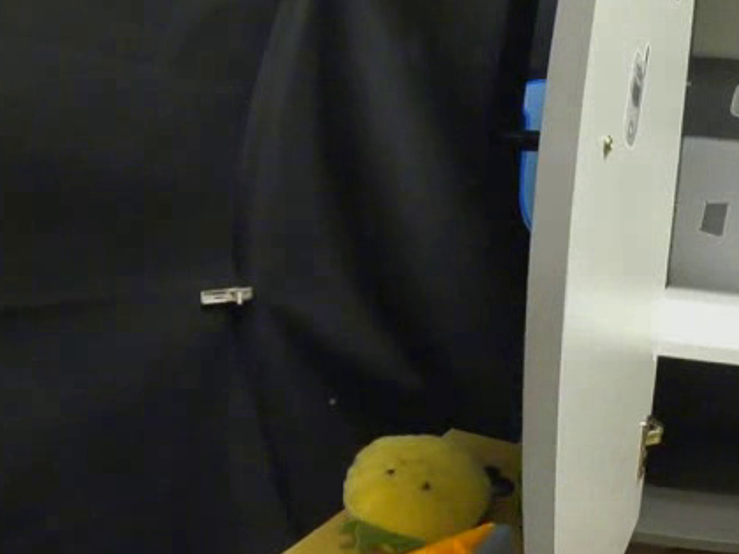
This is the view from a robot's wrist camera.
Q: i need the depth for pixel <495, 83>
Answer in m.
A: That's 0.793 m.
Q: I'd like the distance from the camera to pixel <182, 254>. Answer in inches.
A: The depth is 36.3 in.
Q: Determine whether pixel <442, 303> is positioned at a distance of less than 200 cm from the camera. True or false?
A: true
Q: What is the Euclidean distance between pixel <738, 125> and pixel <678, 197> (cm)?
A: Roughly 12.8 cm in a straight line.
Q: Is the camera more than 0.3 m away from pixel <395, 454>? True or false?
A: true
